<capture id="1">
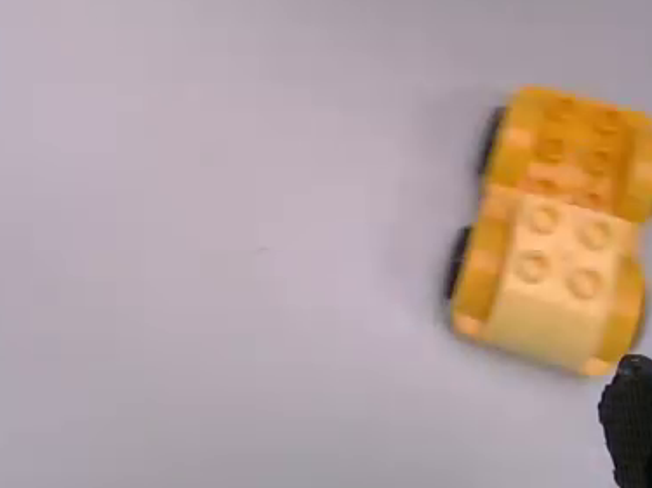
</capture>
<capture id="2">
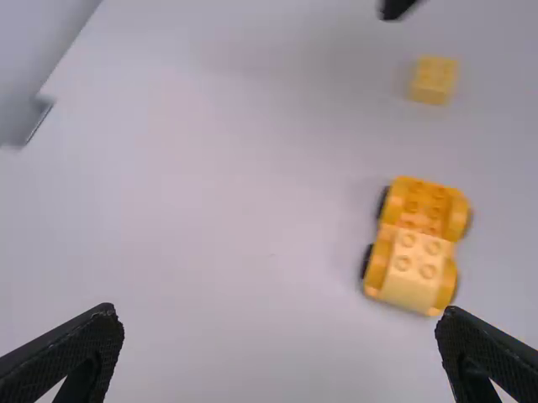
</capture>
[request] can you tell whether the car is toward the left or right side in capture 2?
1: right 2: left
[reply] 1
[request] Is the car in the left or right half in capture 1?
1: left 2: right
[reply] 2
